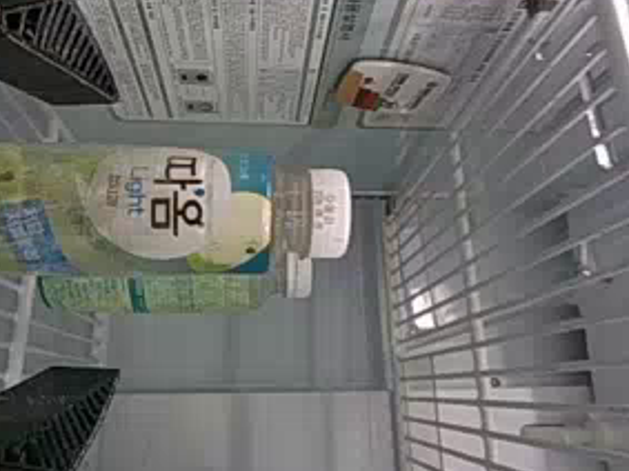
Estimate how far from the lens pixel column 341, row 96 is.
The depth is 32.1 cm.
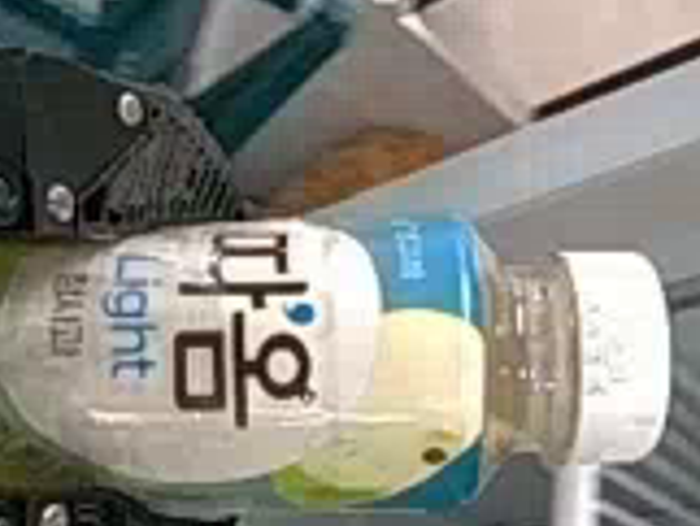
Estimate how far from the lens pixel column 619, row 419 is.
The depth is 15.2 cm.
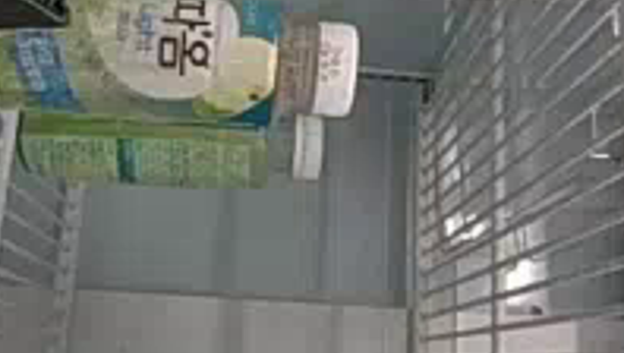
Estimate how far from the lens pixel column 275, row 215 is.
The depth is 57.3 cm.
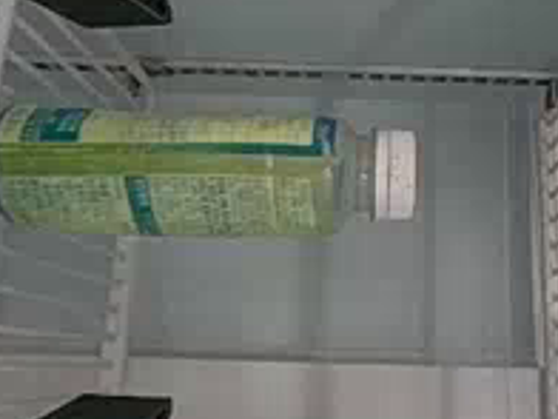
Estimate how far from the lens pixel column 152, row 306 is.
The depth is 43.7 cm.
